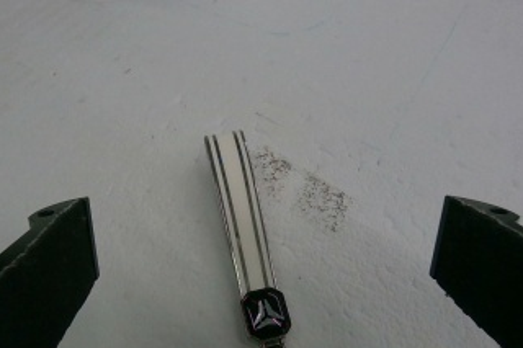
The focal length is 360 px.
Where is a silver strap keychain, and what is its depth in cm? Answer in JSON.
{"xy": [262, 301], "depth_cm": 12.7}
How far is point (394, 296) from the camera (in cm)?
13.5
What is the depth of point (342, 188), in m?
0.161
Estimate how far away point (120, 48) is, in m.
0.218
